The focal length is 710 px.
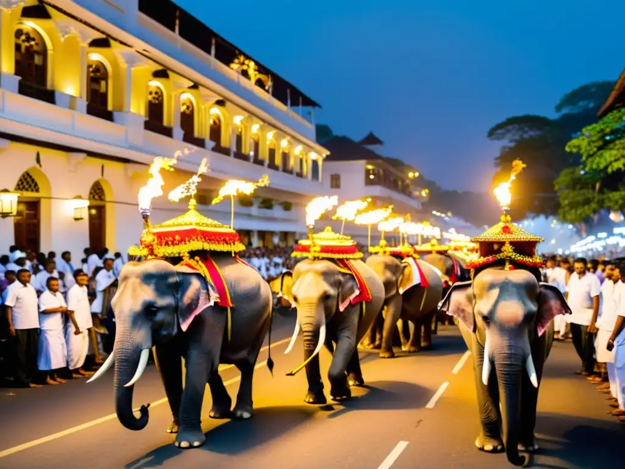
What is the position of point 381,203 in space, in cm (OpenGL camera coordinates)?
(487, 223, -5016)

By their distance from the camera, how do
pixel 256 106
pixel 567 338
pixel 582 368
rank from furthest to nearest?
pixel 256 106
pixel 567 338
pixel 582 368

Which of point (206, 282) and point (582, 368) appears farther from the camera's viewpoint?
point (582, 368)

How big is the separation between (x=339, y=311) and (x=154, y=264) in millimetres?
3316

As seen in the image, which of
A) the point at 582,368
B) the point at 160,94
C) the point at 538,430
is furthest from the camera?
the point at 160,94

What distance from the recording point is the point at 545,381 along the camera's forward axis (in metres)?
10.9

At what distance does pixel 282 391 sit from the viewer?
32.9 feet

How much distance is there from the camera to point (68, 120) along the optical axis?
1620 centimetres

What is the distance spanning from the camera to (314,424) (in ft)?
26.5

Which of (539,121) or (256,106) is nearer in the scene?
(256,106)

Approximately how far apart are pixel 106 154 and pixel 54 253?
3.81 m

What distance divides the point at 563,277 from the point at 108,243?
38.6 feet

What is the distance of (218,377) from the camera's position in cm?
830

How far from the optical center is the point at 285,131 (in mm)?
33250

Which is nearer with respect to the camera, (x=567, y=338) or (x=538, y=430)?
(x=538, y=430)

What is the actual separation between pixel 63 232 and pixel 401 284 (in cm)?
835

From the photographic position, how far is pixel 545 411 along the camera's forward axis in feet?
29.1

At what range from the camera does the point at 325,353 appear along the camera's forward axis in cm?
1349

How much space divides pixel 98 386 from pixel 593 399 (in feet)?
22.9

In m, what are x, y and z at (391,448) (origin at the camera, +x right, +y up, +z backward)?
(0.79, -2.15, -7.11)

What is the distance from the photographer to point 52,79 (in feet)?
53.9

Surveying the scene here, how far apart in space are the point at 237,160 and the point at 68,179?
10470mm

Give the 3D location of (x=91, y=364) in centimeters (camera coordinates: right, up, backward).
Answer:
(-368, -217, -1176)
